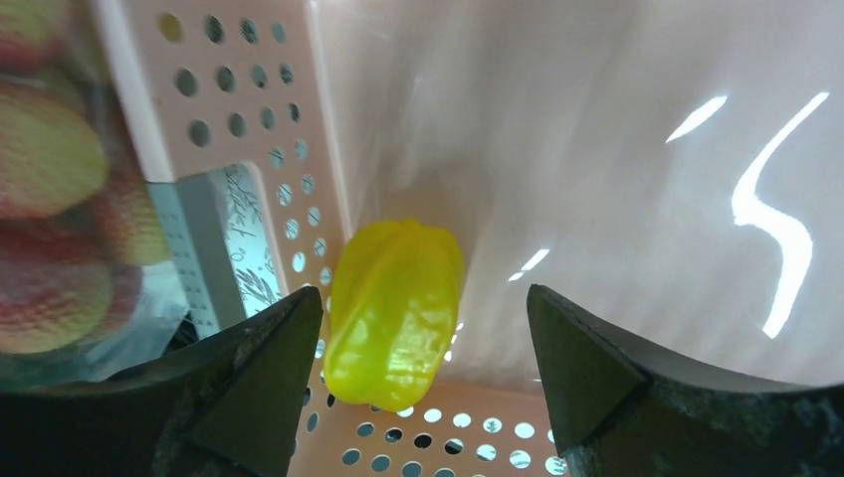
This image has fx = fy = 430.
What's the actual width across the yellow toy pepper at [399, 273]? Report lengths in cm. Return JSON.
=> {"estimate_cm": 5.0}
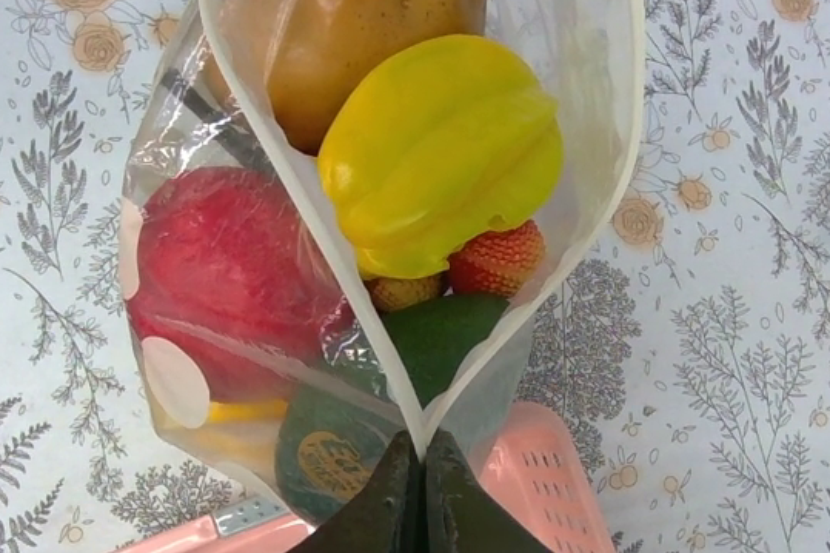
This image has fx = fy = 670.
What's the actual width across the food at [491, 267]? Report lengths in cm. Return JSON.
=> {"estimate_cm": 1.8}
